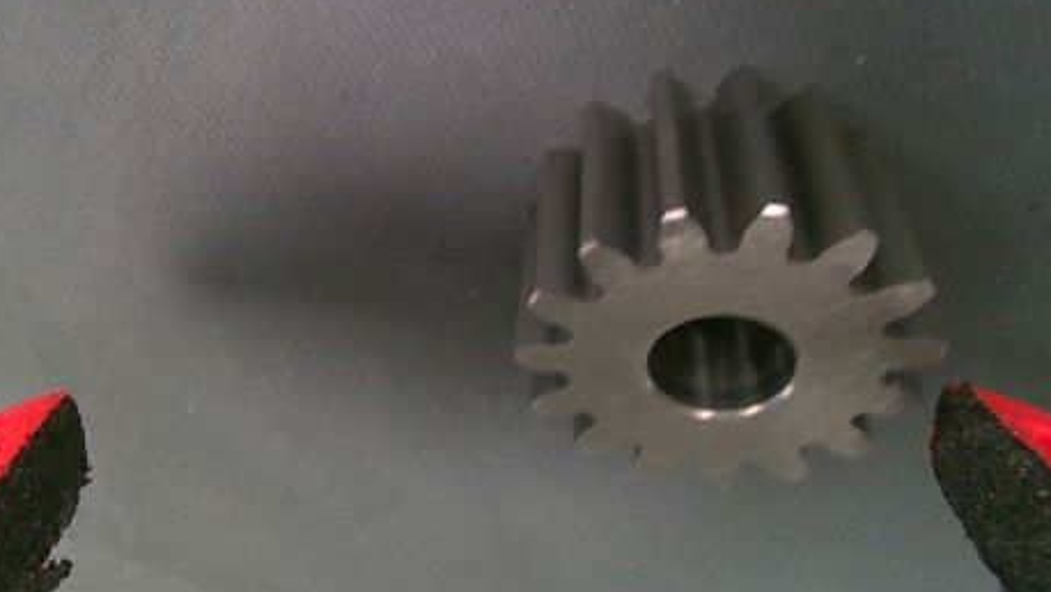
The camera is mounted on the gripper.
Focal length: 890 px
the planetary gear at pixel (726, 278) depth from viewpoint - 8.4 cm.
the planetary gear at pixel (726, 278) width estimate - 3.7 cm.
